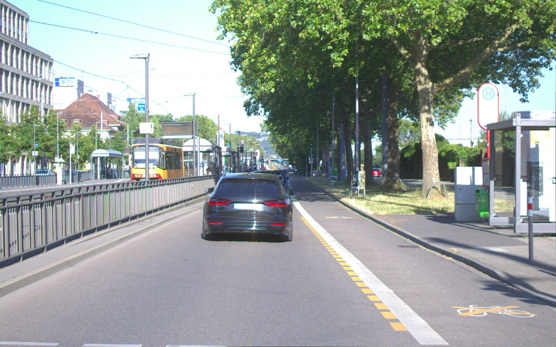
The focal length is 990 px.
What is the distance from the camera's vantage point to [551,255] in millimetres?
16662

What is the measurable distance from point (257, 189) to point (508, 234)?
5619mm

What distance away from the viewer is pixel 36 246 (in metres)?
14.8

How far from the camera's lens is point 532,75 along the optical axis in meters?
53.9

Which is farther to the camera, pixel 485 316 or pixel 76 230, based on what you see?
pixel 76 230

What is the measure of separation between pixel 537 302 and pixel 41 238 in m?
7.40

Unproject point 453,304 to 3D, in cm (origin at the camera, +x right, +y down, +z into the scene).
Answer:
(203, 154, 1137)

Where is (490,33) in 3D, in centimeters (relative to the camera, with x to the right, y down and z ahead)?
(1008, -638, 4657)

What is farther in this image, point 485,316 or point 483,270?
point 483,270

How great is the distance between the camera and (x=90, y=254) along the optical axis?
1566 cm

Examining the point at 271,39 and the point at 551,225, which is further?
the point at 271,39

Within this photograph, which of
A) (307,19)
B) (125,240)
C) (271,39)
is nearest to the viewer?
(125,240)

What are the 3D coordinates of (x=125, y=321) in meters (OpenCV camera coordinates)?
(-1.47, 1.47, 9.68)

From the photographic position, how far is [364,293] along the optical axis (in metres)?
12.1

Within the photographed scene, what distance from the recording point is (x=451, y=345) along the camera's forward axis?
8.63 m

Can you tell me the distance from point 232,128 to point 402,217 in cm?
3594

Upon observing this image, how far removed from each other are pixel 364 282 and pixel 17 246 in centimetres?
483

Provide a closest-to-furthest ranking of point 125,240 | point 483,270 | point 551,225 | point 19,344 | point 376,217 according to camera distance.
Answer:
point 19,344 < point 483,270 < point 125,240 < point 551,225 < point 376,217

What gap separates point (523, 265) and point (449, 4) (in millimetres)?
17631

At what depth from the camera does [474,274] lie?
1479 centimetres

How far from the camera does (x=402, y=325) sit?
31.9ft

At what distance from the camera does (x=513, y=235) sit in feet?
69.1

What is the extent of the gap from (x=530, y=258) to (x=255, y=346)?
8937mm
